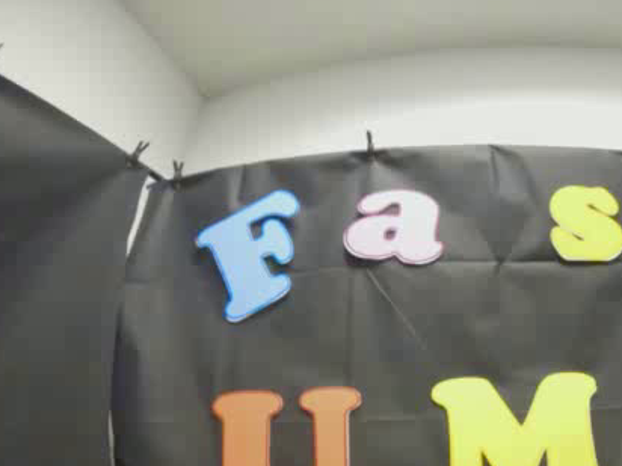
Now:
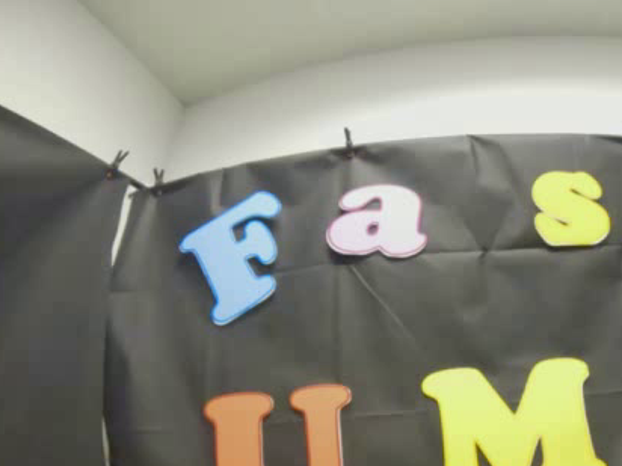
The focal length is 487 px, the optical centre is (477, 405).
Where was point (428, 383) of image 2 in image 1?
[437, 391]
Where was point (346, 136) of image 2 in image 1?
[368, 139]
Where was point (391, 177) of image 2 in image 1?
[411, 182]
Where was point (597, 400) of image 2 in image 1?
[603, 415]
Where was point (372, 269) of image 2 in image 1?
[387, 274]
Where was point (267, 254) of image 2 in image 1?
[284, 253]
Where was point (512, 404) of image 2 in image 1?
[519, 416]
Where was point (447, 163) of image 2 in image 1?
[467, 172]
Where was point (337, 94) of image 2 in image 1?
[360, 95]
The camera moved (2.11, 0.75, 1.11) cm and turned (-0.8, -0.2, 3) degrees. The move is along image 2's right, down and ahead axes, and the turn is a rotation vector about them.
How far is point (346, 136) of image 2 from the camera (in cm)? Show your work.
Match in image 1: (368, 139)
Lens distortion: too large to triangulate
Depth ≈ 106.8 cm
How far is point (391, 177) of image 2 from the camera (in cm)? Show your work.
Match in image 1: (411, 182)
Lens distortion: too large to triangulate
Depth ≈ 105.5 cm
